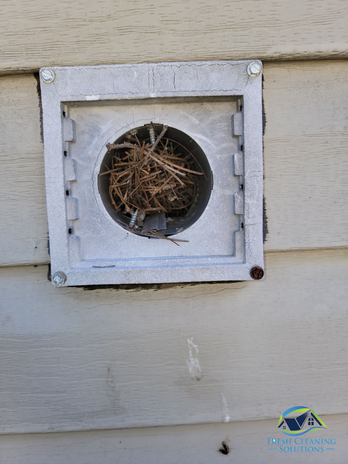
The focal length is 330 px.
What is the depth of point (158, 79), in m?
0.267
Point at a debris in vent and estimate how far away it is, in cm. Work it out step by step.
Pixel: (151, 180)
Edge pixels: (146, 125), (157, 237)
Span in the image = √((157 − 146)² + (237 − 125)²) = 113 px
True span ≈ 10.8 cm
Depth = focal length × true span ÷ span in the image = 330 × 10.8 ÷ 113 = 31.5 cm
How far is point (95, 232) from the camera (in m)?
0.290
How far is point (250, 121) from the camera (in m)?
0.272
